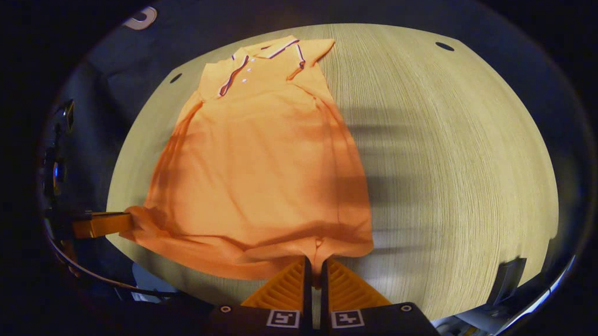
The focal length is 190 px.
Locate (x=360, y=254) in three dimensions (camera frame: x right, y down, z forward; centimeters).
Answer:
(5.5, 8.7, 14.5)

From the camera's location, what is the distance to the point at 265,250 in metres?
0.158

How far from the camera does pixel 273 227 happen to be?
0.592 feet

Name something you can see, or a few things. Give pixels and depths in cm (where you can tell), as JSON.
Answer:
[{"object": "table", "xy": [452, 155], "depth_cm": 16.8}, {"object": "dark stand", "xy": [507, 275]}, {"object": "orange polo shirt", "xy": [259, 167], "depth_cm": 21.5}]

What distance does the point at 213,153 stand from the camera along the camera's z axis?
0.796 feet

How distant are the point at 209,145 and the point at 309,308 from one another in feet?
0.840

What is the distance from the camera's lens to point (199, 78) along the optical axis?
417 mm

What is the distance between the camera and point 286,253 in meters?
0.150

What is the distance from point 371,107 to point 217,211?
24.4 cm

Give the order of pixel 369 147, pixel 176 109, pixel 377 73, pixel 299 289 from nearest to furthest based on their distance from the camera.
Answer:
pixel 299 289 → pixel 369 147 → pixel 377 73 → pixel 176 109

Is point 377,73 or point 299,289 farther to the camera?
point 377,73

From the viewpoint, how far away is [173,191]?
0.230 metres

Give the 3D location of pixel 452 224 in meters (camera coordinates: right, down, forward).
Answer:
(0.160, 0.063, 0.140)

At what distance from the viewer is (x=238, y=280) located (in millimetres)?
168

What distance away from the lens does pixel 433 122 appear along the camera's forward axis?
19.2 centimetres

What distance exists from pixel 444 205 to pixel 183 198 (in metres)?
0.321

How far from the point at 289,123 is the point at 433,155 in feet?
0.596

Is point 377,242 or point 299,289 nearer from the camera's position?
point 299,289
